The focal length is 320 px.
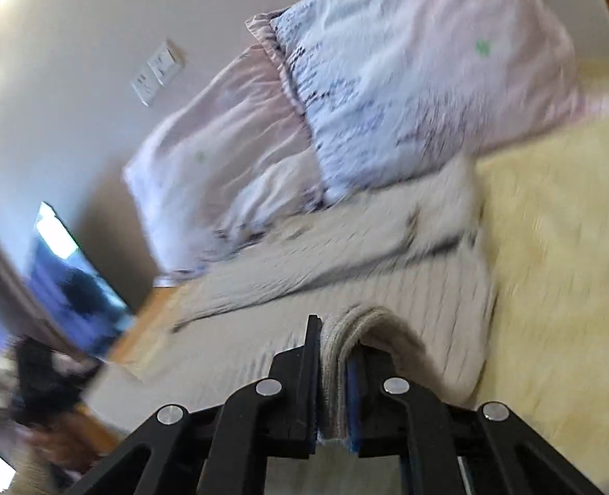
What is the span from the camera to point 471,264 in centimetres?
22.3

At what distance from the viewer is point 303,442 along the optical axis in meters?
0.068

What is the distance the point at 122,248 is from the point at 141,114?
52.3cm

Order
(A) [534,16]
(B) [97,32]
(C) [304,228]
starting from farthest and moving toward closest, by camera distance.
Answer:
(B) [97,32] → (C) [304,228] → (A) [534,16]

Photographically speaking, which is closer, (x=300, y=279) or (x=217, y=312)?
(x=300, y=279)

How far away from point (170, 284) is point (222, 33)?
2.061ft

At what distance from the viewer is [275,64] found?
50.1 centimetres

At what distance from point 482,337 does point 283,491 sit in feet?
0.537

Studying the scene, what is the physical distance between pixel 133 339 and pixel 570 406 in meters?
0.770

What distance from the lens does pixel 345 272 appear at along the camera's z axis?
33.8 centimetres

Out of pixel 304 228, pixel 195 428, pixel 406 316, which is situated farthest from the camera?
pixel 304 228

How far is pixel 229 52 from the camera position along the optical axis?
566 millimetres

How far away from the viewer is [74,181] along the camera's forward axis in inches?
37.35

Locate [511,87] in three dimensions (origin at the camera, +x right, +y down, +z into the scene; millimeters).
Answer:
(247, -196, 293)

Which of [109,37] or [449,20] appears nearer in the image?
[449,20]

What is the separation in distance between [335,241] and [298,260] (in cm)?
5.9

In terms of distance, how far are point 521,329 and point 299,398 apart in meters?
0.159

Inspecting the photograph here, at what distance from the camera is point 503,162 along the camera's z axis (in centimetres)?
32.2

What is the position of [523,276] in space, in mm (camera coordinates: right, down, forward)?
(157, 22, 191)

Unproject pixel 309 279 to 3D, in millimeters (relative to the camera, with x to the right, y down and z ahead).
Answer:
(5, 38, 370)

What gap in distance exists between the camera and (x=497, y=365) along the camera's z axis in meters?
0.155

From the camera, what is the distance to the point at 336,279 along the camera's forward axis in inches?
13.30

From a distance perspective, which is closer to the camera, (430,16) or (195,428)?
(195,428)
